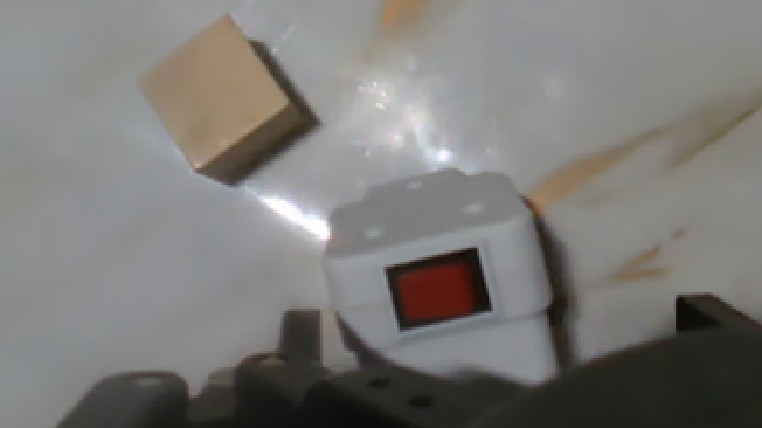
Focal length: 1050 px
Before I do anything, I need to know how wide the small tan wooden cube is.
a) 119mm
b) 77mm
c) 32mm
d) 49mm
c
the depth at the holder?
a) 447mm
b) 207mm
c) 967mm
d) 96mm
b
Depth to the small tan wooden cube, please.
a) 501mm
b) 267mm
c) 142mm
d) 940mm
b
